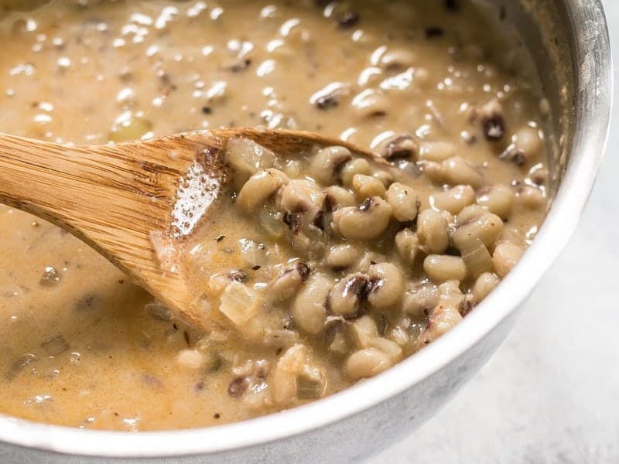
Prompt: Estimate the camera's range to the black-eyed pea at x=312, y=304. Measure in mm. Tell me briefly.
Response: The z-distance from the camera to the black-eyed pea at x=312, y=304 is 266mm.

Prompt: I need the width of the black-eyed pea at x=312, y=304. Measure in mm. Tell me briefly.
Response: The physical width of the black-eyed pea at x=312, y=304 comes out to 7mm.

